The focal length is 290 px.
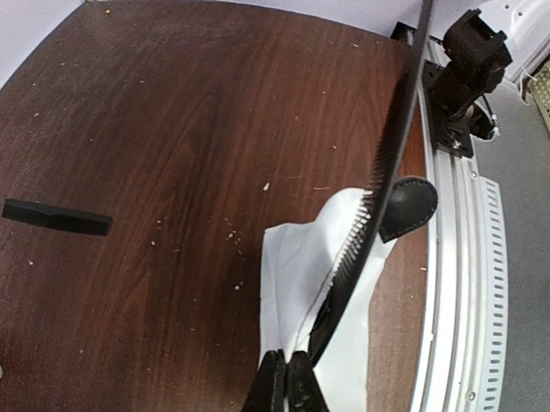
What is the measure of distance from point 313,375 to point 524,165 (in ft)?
1.648

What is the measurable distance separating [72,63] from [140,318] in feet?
1.368

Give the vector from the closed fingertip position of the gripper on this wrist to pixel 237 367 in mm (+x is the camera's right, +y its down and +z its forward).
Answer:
(-39, 78, 129)

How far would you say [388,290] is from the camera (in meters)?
0.263

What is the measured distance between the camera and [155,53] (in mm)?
356

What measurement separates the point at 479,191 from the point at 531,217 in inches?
4.49

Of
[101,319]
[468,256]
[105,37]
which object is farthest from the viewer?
[105,37]

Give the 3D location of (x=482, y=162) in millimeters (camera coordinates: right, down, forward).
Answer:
(287, -75, 343)

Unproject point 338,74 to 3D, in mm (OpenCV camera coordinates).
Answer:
(79, -199, 373)

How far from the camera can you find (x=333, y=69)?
0.375 m

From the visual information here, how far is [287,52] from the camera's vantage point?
0.379 meters

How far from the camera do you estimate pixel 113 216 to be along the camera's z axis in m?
0.260

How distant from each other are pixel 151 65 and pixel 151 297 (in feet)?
1.028

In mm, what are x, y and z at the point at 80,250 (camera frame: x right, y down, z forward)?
(-203, 36, 242)

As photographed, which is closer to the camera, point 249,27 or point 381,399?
point 381,399

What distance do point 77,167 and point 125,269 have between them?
0.142m

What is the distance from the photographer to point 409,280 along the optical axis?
0.270 meters

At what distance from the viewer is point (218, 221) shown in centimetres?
27.1

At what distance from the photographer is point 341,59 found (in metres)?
0.389

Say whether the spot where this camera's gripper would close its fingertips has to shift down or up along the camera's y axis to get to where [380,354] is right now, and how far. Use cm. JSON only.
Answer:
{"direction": "down", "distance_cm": 7.7}

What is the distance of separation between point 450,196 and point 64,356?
1.504 ft

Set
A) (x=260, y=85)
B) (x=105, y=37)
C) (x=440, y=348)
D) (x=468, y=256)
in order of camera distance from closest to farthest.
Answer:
(x=440, y=348) → (x=468, y=256) → (x=260, y=85) → (x=105, y=37)

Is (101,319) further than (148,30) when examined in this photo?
No

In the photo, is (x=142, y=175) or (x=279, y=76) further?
(x=279, y=76)

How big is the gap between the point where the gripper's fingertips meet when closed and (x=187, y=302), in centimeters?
17.0

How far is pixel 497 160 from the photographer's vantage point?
0.350 m

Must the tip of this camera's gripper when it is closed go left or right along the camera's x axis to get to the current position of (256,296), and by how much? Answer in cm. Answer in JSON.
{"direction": "left", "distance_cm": 2.4}
